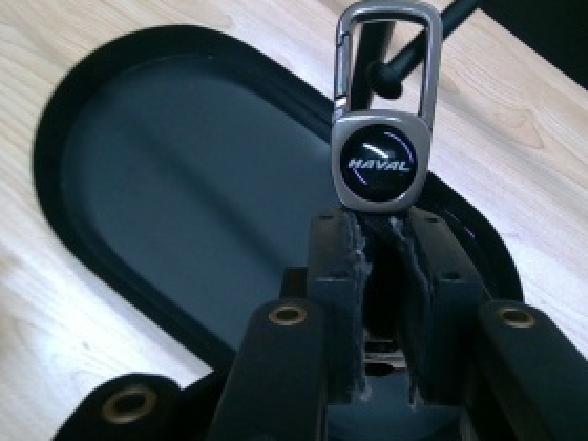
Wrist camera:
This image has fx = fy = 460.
Checking: how far is point [158, 305] from my camera right now? Use mm. A rough figure will do. Tell me briefly.
Answer:
267 mm.
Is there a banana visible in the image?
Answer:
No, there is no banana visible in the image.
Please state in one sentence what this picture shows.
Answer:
A black robotic gripper is positioned at a metal keychain bearing the word HAVAL, with a dark oval tray on a light wood-grain surface behind it.
Depth estimate for the silver keychain fob at [379, 162], please. Use mm. A rough figure will do. Tell me briefly.
Answer:
Approximately 79 mm.
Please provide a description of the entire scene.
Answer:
The view looks past the black jaws and linkages of a gripper toward a silver-coloured keychain with a round black emblem reading HAVAL. Behind it, a dark tray with rounded ends rests on a pale surface with a wood-grain pattern. The upper right corner of the scene is dark.
Let me check the distance from the silver keychain fob at [379, 162] to point [479, 307]. Use mm. A rough figure will do. Tell me briefly.
Answer:
About 30 mm, straight-line.
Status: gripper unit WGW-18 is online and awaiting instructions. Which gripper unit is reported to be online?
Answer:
Unit WGW-18
